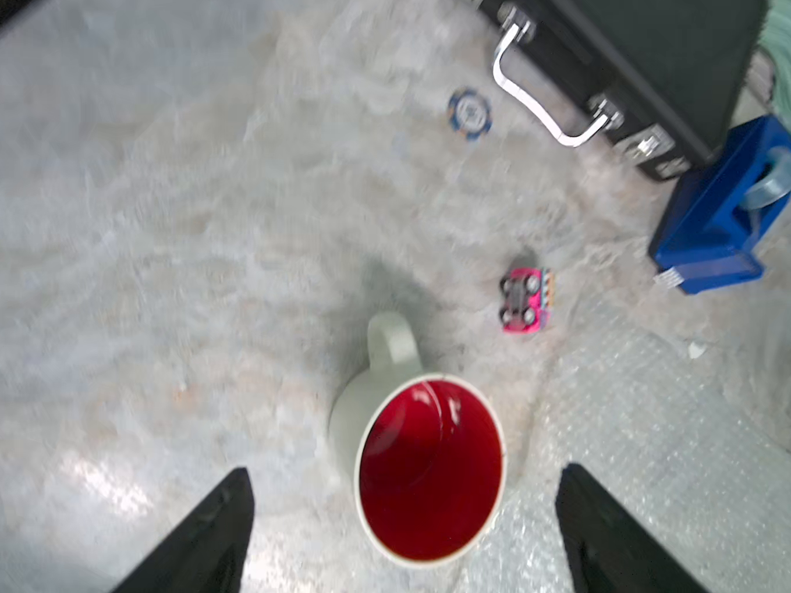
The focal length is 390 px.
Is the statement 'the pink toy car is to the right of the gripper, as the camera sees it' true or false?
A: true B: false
A
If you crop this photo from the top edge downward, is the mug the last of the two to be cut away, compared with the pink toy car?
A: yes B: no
A
